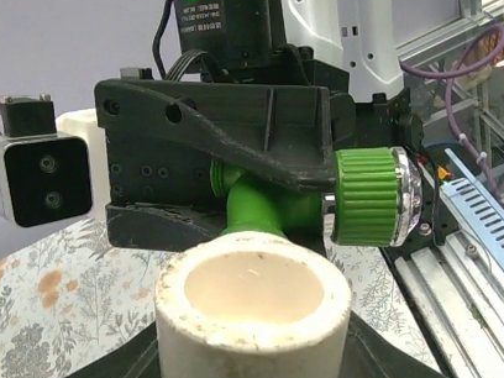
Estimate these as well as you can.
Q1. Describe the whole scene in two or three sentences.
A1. A black mechanical assembly with green parts is seen up close, with a worn, cream-coloured round piece in front of it. Behind it is a surface with a floral pattern and a plain pale wall. On the right there are metal rails, a light blue slotted strip and a purple cable.

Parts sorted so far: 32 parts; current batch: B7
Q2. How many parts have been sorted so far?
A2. So far, 32 parts have been sorted.

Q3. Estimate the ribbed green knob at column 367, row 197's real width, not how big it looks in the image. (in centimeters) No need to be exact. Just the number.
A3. 3

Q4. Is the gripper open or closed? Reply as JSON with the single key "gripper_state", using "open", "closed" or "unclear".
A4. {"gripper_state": "unclear"}

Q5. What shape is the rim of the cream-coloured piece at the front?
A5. Round, like a ring.

